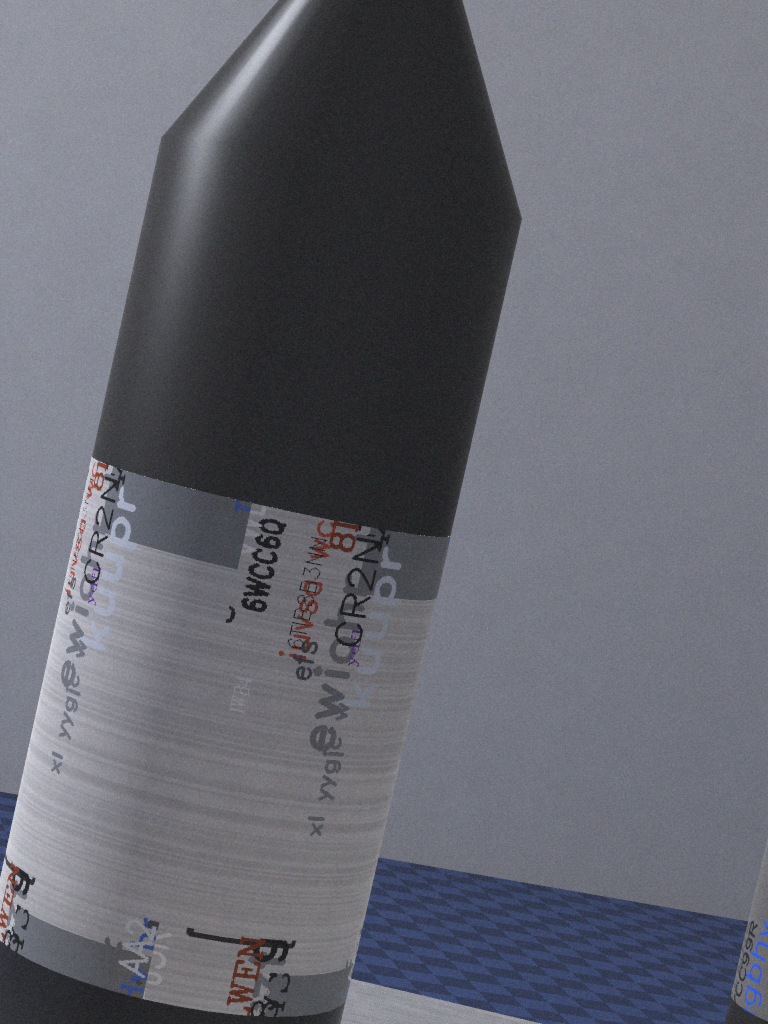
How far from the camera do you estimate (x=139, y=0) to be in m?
3.008

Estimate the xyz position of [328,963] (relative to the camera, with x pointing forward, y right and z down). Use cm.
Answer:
(60.7, -1.3, 10.6)

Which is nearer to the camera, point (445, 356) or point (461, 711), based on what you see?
point (445, 356)

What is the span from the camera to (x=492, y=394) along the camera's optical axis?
10.358 ft

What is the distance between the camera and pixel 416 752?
318.4 centimetres

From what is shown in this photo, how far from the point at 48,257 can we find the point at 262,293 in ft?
8.121

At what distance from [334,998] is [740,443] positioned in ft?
8.763

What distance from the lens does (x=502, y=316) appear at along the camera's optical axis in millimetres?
3149

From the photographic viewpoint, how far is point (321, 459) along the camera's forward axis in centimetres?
58.1

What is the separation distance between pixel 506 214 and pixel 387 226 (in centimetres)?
3.6

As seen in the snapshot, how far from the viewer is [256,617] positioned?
582 mm

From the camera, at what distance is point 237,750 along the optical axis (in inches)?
23.00

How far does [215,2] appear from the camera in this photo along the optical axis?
3028 mm

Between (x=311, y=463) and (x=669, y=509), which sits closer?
(x=311, y=463)

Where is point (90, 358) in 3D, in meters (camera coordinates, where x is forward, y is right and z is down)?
(3.039, -0.344, -0.180)

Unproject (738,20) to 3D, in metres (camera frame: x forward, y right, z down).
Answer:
(3.178, 0.434, -0.602)

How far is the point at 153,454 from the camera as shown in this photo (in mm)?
590

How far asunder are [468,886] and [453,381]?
257.9cm

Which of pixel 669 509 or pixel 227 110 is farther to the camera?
pixel 669 509

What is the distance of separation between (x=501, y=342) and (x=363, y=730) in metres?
2.571

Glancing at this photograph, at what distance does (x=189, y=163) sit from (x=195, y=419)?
5.9 cm
